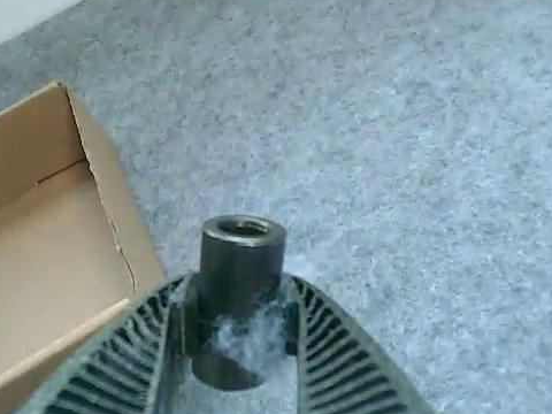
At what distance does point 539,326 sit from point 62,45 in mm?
352

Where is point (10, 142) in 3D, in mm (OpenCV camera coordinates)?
(-143, -35, 276)

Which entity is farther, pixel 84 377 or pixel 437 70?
pixel 437 70

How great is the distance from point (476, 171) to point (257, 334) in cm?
15.9

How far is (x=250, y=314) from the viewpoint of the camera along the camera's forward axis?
0.109 metres

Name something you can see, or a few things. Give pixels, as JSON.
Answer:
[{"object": "sleeve", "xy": [239, 251]}]

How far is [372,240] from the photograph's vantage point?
22.7 cm

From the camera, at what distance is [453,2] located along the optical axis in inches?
11.40

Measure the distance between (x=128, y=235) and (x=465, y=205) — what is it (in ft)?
0.476

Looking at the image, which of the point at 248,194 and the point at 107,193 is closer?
the point at 107,193

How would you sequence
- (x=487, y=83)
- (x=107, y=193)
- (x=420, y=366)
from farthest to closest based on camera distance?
(x=487, y=83), (x=107, y=193), (x=420, y=366)

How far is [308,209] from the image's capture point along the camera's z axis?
0.244 metres

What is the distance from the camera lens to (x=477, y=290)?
0.205 metres

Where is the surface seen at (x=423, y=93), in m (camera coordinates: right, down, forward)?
(0.075, -0.057, 0.262)

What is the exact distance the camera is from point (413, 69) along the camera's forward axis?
0.272m

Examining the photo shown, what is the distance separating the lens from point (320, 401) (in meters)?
0.087

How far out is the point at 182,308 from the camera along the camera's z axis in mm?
110

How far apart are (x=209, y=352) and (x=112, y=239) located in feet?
0.565
